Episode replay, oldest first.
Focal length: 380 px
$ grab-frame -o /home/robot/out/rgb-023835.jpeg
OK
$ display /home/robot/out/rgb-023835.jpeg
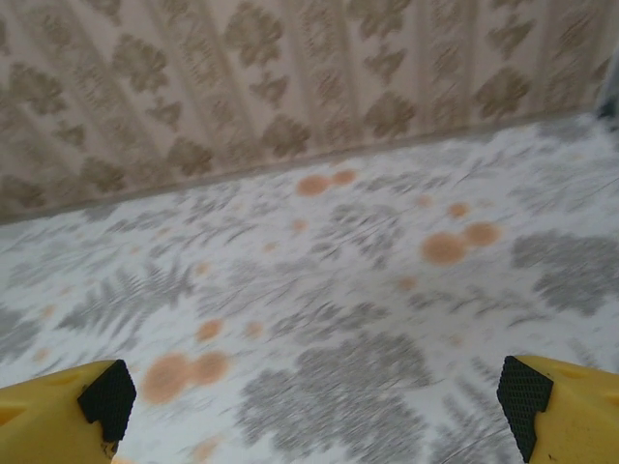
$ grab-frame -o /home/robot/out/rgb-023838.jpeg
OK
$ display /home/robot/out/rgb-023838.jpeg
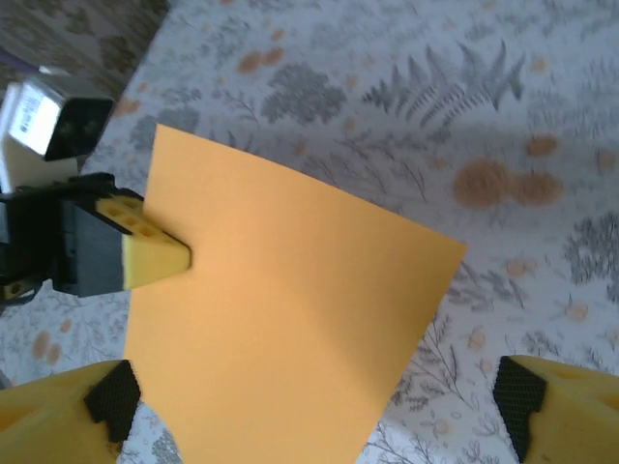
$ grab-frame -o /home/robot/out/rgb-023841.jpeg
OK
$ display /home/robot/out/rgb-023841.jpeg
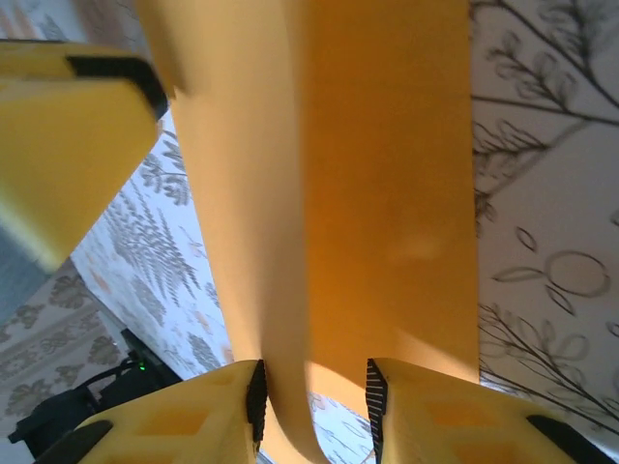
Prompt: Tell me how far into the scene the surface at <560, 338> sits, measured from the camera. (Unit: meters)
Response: 0.072

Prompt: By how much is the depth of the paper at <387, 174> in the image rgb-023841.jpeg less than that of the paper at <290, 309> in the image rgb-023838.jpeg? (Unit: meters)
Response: 0.119

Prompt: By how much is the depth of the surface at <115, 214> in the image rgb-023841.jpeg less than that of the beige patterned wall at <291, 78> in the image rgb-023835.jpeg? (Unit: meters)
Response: 0.196

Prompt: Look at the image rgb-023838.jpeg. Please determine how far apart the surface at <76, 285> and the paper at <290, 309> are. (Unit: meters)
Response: 0.138

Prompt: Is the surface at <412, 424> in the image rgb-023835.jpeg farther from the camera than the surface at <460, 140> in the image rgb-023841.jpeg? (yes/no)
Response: Yes

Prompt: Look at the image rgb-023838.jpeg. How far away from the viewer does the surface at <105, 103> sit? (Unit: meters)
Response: 0.225

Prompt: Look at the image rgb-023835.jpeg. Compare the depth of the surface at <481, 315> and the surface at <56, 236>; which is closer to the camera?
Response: surface at <481, 315>

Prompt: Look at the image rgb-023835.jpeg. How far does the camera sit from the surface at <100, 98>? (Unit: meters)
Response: 0.472

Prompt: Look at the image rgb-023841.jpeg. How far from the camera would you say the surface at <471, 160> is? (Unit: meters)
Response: 0.067

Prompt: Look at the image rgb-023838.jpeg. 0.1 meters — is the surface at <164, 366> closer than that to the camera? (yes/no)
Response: No

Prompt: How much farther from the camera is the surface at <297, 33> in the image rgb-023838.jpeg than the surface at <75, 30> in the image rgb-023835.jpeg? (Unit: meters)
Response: 0.085

